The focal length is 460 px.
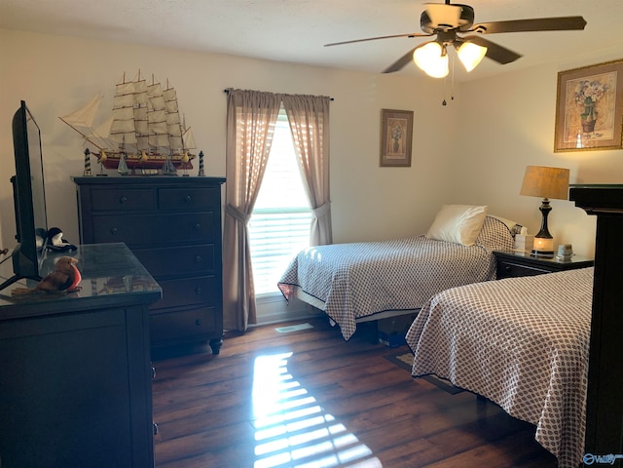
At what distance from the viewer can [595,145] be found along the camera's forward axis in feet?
12.5

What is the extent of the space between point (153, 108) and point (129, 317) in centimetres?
250

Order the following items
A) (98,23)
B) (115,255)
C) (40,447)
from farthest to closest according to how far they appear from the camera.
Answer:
(98,23) > (115,255) > (40,447)

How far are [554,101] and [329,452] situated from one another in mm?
3577

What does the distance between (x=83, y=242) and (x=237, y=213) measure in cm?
130

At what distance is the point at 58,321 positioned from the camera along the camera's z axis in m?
1.26

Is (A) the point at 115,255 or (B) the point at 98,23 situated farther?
(B) the point at 98,23

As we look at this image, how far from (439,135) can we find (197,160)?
106 inches

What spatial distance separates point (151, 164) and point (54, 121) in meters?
0.77

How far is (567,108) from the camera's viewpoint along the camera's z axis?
401 cm

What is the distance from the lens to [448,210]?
15.3 ft

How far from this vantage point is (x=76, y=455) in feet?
4.26

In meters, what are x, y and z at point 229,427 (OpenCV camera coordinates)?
(-0.45, 1.07, 2.54)

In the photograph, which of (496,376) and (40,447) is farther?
(496,376)

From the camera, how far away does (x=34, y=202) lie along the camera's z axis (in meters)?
1.51

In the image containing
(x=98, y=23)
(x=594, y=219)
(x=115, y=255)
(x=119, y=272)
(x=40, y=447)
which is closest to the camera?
(x=40, y=447)

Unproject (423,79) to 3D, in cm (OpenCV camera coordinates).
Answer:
(118, -163, 486)

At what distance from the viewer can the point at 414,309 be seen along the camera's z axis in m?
3.69

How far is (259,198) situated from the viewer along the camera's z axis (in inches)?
168

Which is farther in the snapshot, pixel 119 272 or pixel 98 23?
pixel 98 23

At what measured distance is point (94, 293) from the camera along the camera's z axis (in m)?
1.30

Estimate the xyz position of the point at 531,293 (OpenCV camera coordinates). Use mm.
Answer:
(1237, 337, 2600)

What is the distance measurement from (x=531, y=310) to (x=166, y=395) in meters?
2.20
